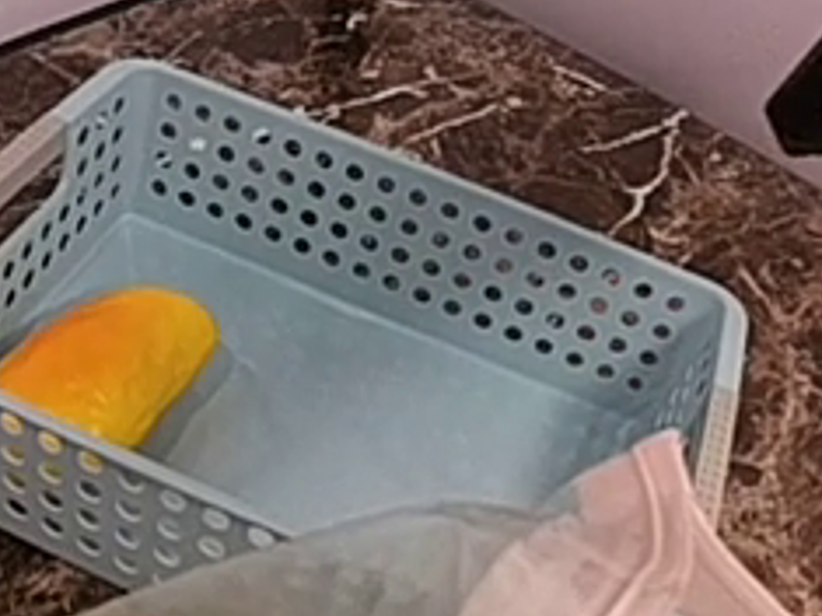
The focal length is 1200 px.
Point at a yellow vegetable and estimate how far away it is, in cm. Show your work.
Position in the image: (117, 358)
Edge pixels: (63, 315), (167, 404)
Apparent span = √((167 - 63)² + (404 - 315)²) = 137 px
Real span ≈ 5.1 cm
Distance = focal length · real span / apparent span = 1200 · 5.1 / 137 = 44.7 cm
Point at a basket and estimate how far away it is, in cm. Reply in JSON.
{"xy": [435, 341], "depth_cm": 54.9}
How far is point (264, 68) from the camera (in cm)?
70.2
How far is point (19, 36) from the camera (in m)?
0.688
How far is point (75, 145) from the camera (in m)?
0.480
